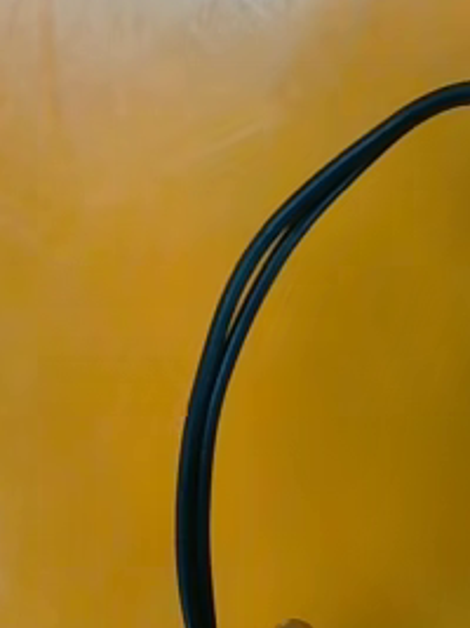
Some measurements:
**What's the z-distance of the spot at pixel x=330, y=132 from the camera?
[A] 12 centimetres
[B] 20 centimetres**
A

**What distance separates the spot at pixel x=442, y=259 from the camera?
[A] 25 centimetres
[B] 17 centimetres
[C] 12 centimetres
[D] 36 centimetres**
C

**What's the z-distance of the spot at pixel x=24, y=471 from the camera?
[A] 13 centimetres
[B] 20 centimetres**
A

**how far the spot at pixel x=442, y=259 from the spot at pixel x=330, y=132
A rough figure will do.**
2 centimetres

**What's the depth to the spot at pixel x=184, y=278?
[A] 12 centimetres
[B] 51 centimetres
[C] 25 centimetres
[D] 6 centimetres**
A

